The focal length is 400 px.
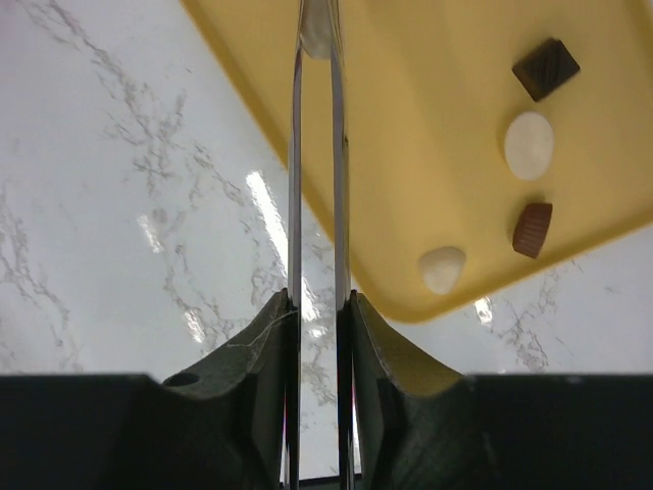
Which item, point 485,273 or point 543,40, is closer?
point 543,40

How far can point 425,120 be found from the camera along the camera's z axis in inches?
10.15

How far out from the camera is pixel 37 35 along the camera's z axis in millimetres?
284

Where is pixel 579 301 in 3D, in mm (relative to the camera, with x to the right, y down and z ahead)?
(181, 40, 281)

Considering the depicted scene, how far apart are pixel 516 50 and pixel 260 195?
0.624 feet

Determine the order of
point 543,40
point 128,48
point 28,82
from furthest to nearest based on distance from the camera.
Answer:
point 28,82 > point 128,48 > point 543,40

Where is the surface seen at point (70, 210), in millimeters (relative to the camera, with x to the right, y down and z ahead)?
(-211, -29, 328)

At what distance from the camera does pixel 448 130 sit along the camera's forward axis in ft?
0.844

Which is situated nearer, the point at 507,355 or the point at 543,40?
the point at 543,40

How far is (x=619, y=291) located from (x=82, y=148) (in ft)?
1.343

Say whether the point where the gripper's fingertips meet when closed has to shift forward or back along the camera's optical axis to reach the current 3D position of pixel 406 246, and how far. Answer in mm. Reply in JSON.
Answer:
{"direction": "forward", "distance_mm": 138}

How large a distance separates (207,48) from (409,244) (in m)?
0.193

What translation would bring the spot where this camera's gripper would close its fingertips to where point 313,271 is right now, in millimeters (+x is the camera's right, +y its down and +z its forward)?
(-6, -1, 160)

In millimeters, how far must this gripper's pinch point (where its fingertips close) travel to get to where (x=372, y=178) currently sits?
147

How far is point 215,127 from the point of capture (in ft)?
0.932

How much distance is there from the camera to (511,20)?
23.2 cm

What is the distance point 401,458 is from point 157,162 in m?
0.293

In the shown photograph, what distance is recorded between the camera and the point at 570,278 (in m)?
0.277

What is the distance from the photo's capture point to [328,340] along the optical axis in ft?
1.072

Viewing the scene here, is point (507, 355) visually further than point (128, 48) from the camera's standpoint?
Yes

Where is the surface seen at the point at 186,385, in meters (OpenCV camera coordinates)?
(-0.023, 0.024, 0.067)

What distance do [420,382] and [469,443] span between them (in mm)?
31

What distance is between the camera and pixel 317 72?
25.9 cm

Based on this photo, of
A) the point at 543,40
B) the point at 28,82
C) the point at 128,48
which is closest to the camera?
the point at 543,40

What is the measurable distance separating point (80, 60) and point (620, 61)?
35.4cm

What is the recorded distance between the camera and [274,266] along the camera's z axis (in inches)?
12.30

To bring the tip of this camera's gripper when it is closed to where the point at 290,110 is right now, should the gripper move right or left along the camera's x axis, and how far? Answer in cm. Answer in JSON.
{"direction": "left", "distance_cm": 2.1}
